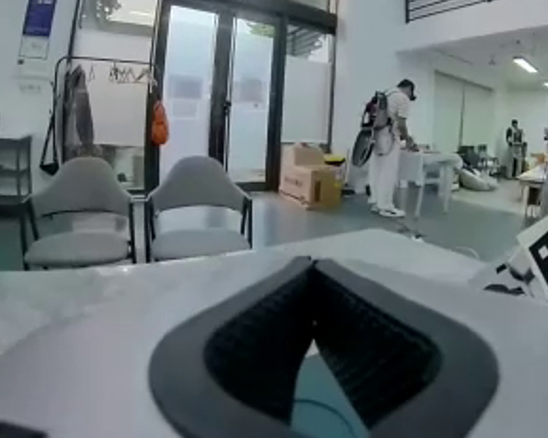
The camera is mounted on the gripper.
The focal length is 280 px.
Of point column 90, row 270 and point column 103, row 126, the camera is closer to point column 90, row 270.
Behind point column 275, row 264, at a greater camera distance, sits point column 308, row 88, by 3.18m.
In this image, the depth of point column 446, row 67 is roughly 4.56m.
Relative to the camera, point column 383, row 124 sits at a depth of 2.77m.
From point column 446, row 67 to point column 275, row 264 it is 6.09m.
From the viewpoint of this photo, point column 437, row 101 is 4.85m away.
